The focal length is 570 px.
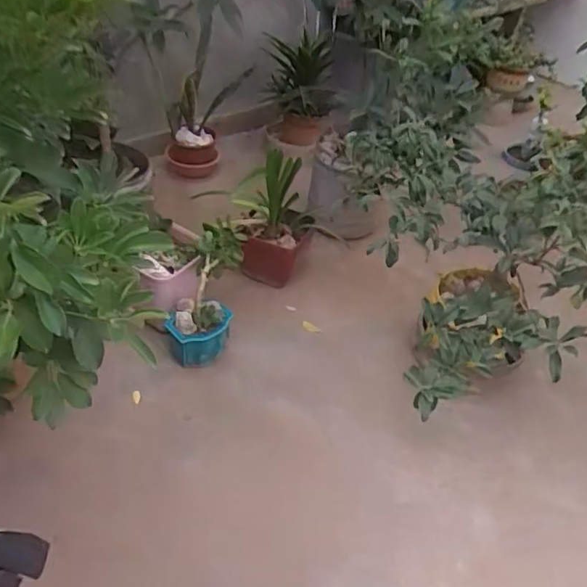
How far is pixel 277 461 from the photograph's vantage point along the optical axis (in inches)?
61.55

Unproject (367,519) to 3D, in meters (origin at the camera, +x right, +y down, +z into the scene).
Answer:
(0.190, 0.578, 1.454)

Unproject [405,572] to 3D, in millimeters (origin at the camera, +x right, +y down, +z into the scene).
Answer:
(267, 666, 1357)

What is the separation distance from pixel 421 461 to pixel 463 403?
0.26 m

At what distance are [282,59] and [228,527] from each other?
2.07 meters

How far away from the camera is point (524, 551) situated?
4.567 feet

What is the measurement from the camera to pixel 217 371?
1.74m

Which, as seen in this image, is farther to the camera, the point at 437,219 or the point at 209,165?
the point at 209,165

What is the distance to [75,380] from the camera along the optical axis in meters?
0.77

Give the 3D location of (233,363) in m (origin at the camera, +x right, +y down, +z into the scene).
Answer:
(-0.187, 0.217, 1.762)

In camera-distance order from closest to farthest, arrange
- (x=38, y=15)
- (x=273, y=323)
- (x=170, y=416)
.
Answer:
(x=38, y=15) → (x=170, y=416) → (x=273, y=323)

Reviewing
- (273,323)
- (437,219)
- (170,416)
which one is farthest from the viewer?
(273,323)

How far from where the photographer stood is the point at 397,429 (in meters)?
1.62

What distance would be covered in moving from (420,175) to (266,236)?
812 millimetres

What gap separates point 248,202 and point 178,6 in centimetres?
61.7

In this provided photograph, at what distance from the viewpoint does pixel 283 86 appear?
2.77m

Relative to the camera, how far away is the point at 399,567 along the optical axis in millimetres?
1367

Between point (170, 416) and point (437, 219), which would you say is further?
point (170, 416)

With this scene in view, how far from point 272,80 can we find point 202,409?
1745mm

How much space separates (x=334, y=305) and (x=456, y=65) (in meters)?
0.85

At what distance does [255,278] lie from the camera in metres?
2.04

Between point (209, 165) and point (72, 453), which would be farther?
point (209, 165)

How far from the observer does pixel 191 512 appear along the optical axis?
1439 millimetres
